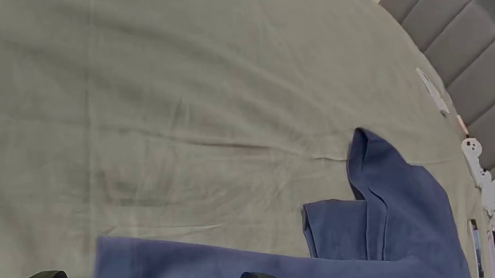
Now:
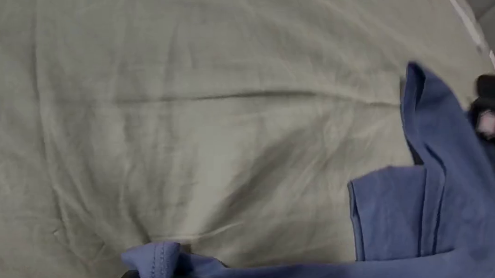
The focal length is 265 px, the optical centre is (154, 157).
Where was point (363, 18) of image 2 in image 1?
[319, 96]
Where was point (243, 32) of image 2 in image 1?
[223, 105]
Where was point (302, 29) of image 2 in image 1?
[266, 104]
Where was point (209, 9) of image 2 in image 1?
[202, 87]
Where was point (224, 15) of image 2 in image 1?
[211, 92]
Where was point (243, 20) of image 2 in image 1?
[224, 96]
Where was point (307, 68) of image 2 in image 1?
[266, 131]
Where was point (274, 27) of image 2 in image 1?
[245, 102]
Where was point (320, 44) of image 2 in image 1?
[278, 114]
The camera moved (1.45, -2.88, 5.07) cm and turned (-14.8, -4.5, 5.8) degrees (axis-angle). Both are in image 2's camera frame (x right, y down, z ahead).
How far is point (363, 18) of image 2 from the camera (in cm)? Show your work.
Same point in image 1: (319, 96)
Lens distortion: too large to triangulate
Depth by eye ≈ 14.0 cm
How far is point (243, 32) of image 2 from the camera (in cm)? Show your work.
Same point in image 1: (223, 105)
Lens distortion: too large to triangulate
Depth by eye ≈ 11.4 cm
